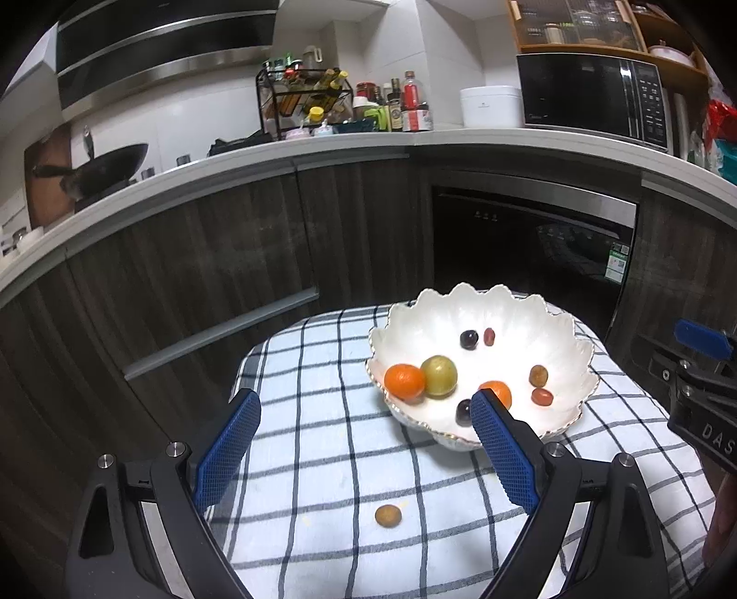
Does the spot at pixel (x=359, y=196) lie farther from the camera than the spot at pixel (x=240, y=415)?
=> Yes
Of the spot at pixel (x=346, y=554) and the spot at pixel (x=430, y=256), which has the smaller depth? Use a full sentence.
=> Of the spot at pixel (x=346, y=554) and the spot at pixel (x=430, y=256), the one in front from the camera's view is the spot at pixel (x=346, y=554).
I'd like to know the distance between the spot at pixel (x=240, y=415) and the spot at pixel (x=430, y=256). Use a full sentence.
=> Measured point to point, the spot at pixel (x=240, y=415) and the spot at pixel (x=430, y=256) are 89.8 centimetres apart.
